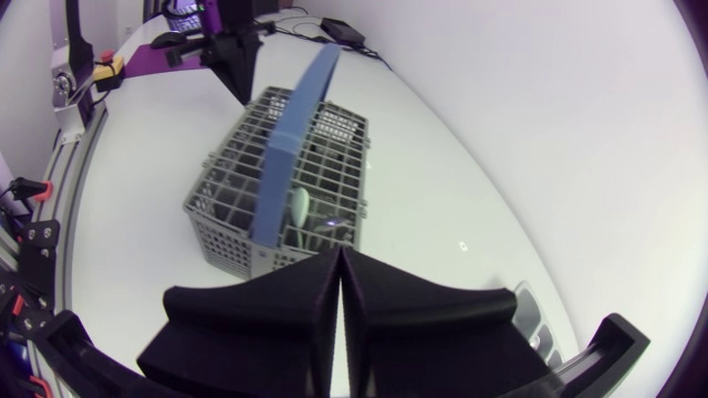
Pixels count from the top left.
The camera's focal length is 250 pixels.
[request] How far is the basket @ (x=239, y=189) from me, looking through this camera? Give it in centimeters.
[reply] 19.6 cm or so.
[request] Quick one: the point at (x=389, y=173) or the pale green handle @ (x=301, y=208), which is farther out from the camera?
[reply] My answer is the point at (x=389, y=173).
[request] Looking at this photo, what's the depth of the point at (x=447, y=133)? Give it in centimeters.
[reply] 68.3 cm or so.
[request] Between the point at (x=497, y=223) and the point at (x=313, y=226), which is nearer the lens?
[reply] The point at (x=313, y=226), by the look of it.
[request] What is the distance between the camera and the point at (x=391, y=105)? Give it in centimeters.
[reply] Roughly 66.8 cm from the viewpoint.
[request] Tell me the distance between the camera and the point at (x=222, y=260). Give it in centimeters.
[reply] Approximately 23.2 cm.
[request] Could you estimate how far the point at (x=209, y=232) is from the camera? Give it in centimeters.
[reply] Roughly 19.6 cm.
